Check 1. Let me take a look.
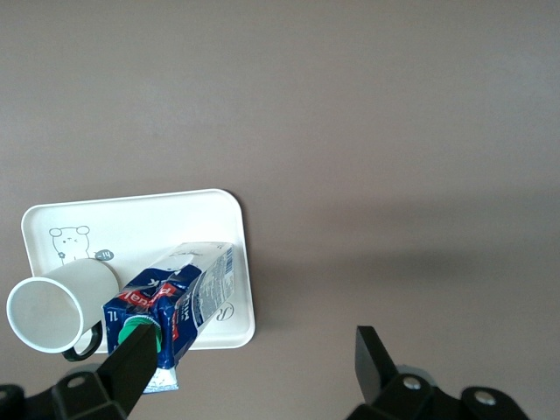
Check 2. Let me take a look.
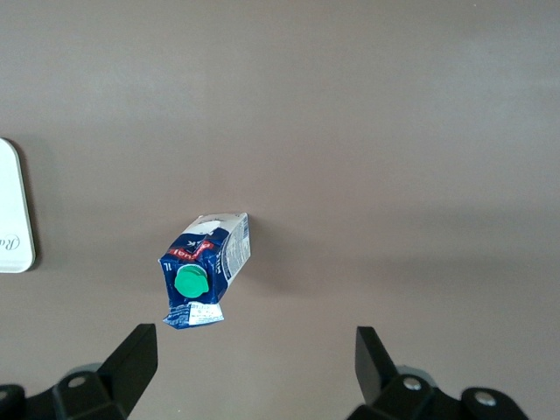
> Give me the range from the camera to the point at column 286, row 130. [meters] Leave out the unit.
0.484
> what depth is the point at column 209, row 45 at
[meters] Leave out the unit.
0.466
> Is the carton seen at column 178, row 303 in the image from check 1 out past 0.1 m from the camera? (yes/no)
yes
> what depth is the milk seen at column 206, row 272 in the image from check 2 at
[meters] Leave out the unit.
0.344
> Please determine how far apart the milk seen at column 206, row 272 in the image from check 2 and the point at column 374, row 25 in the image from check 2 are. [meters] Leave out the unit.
0.381
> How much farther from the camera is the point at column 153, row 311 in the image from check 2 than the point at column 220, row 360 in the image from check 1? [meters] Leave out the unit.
0.084
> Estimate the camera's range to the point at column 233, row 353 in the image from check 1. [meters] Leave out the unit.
0.479
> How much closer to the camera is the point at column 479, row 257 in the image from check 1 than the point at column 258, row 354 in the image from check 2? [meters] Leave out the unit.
0.146
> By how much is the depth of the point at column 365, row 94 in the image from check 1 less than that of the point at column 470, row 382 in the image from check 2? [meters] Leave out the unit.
0.149
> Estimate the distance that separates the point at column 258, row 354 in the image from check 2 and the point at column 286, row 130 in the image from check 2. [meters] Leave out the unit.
0.370
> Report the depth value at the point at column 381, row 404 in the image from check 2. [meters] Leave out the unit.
0.095
